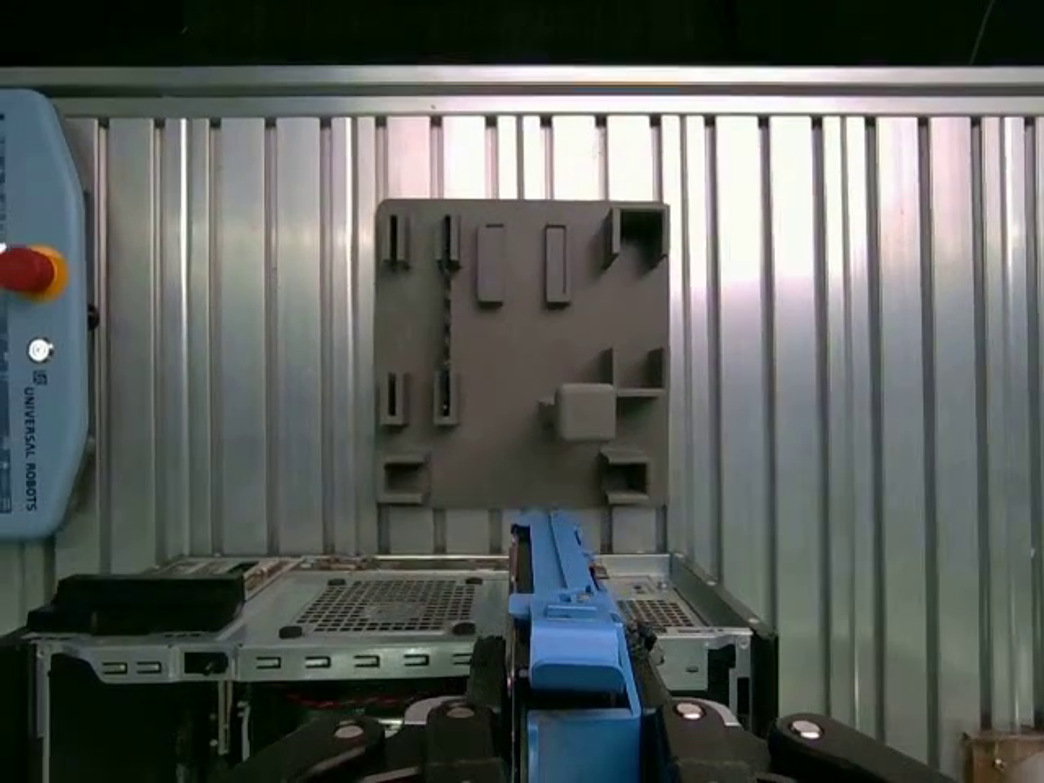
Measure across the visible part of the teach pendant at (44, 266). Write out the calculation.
Actual span ≈ 28.7 cm
Edge pixels: (44, 97), (44, 537)
Apparent span = 537 - 97 = 440 px
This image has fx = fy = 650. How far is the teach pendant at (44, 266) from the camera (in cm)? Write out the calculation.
Distance from the camera = focal length × actual span / apparent span = 650 × 28.7 / 440 = 42.4 cm
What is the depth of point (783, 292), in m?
0.466
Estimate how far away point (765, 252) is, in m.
0.467
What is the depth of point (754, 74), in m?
0.466
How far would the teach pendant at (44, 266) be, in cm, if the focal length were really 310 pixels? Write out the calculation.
Distance from the camera = focal length × actual span / apparent span = 310 × 28.7 / 440 = 20.2 cm
